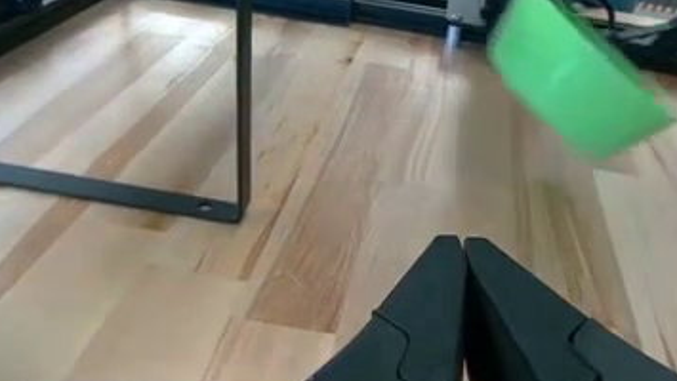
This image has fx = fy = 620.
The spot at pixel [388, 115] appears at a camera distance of 17 inches.
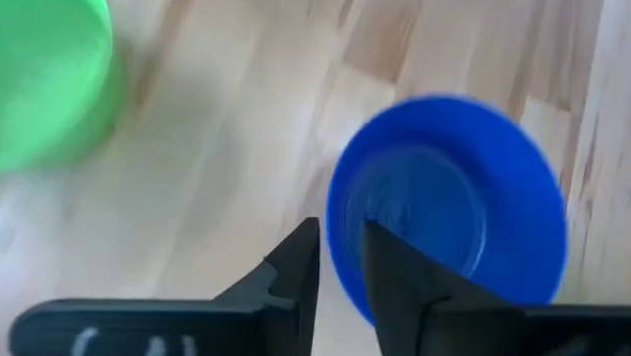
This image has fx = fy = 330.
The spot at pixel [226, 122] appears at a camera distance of 7 inches.
